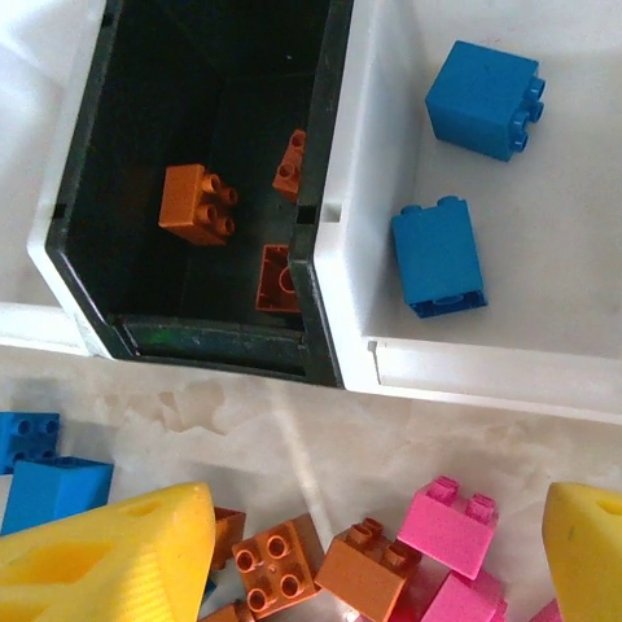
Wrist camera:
When the pink lego at (449, 528) and the blue brick at (483, 103) are compared, the object farther from the robot's fingertips is the blue brick.
With the white bin at (601, 227) and the orange-brown brick at (368, 569) compared, the object at the greater distance from the fingertips is the white bin.
